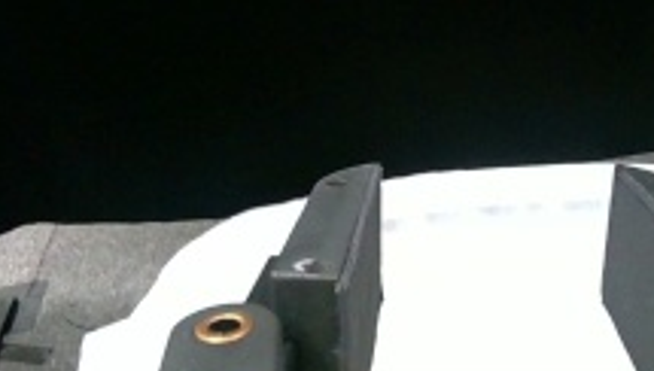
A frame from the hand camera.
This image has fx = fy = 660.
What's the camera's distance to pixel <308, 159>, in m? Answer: The camera is 1.304 m from pixel <308, 159>.
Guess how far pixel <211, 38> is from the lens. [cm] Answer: Pixel <211, 38> sits about 114.7 cm away.
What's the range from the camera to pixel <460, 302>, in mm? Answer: Somewhere near 238 mm.
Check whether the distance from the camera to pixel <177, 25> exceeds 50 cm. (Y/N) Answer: Y
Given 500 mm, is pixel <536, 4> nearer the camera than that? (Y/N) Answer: N
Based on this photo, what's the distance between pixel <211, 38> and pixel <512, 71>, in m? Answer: Approximately 0.535 m.
